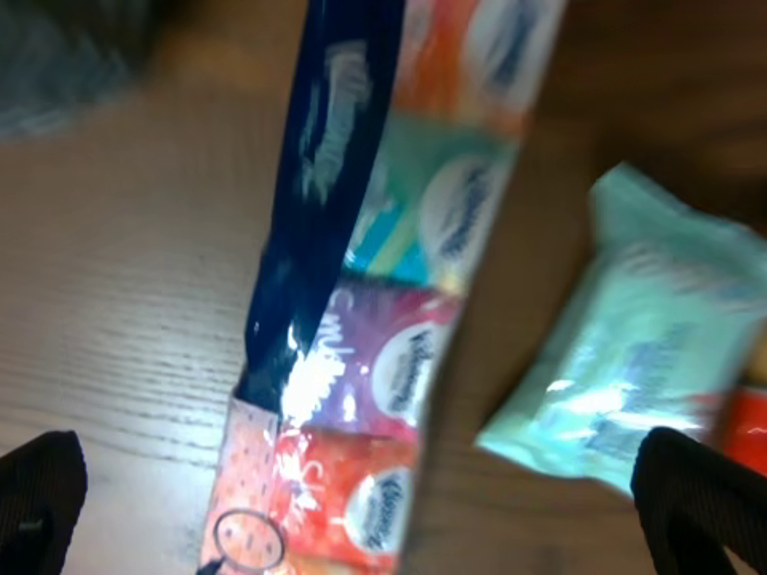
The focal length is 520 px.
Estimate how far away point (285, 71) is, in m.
0.207
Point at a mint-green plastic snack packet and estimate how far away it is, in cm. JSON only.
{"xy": [687, 280], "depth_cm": 17.8}
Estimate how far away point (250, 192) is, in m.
0.217
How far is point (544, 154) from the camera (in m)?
0.213
